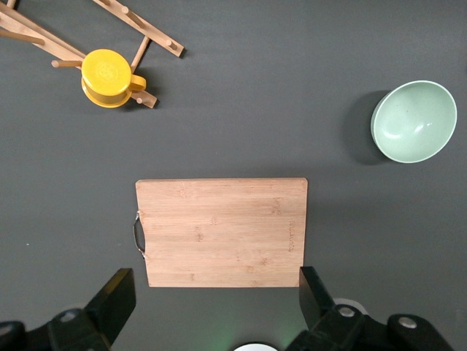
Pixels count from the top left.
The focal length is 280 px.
**Question:** How far would my fingertips travel in a straight line to get to the wooden cutting board located at 217,233?
a: 13.8 cm
b: 41.3 cm
c: 71.4 cm
d: 23.9 cm
**Answer:** b

